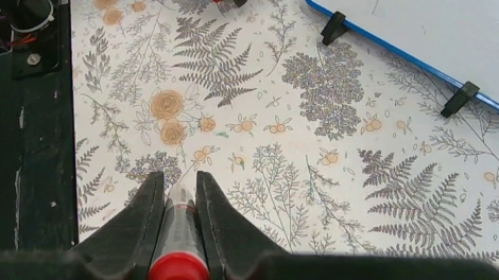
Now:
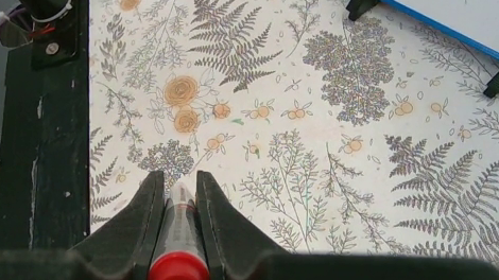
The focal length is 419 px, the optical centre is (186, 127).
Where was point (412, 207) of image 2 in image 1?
[383, 213]
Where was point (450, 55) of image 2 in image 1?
[411, 79]
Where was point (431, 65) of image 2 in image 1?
[396, 87]
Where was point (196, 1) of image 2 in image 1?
[179, 19]
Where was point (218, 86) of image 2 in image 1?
[202, 101]
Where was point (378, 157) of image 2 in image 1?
[352, 169]
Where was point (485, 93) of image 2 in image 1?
[442, 113]
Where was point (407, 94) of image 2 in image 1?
[375, 113]
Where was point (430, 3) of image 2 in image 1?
[395, 32]
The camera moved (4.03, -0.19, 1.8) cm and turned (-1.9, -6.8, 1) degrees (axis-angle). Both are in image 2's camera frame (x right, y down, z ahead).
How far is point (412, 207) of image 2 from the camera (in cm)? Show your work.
In image 1: (383, 213)
Lens distortion: small
Without the rotation = (383, 213) rotated by (1.9, 6.8, -1) degrees = (448, 200)
Parallax in x = 448 - 412 = 36 px
Pixels from centre = 448 - 186 = 262 px
Depth = (focal length * move right - pixels from centre * move ahead) / parallax = (419 * 4.03 - 262 * 1.8) / 36 = (1688.57 - 471.6) / 36 = 1216.97 / 36 = 33.8 cm
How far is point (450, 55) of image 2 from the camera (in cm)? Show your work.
In image 1: (411, 79)
Lens distortion: small
Without the rotation = (411, 79) rotated by (1.9, 6.8, -1) degrees = (480, 56)
Parallax in x = 480 - 450 = 30 px
Pixels from centre = 480 - 186 = 294 px
Depth = (focal length * move right - pixels from centre * move ahead) / parallax = (419 * 4.03 - 294 * 1.8) / 30 = (1688.57 - 529.2) / 30 = 1159.37 / 30 = 38.6 cm
